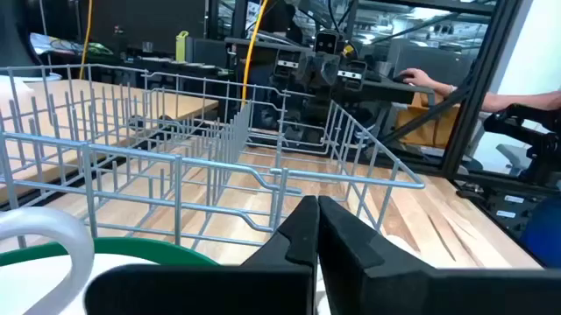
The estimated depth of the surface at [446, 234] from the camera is forty-five centimetres.
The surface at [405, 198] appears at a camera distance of fifty-five centimetres.
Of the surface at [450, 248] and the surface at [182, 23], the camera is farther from the surface at [182, 23].
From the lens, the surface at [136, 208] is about forty-one centimetres away.
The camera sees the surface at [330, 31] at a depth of fifty-seven centimetres.
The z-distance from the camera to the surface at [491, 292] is three centimetres.
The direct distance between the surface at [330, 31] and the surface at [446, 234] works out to forty-three centimetres.
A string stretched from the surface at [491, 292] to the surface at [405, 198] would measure fifty-six centimetres.
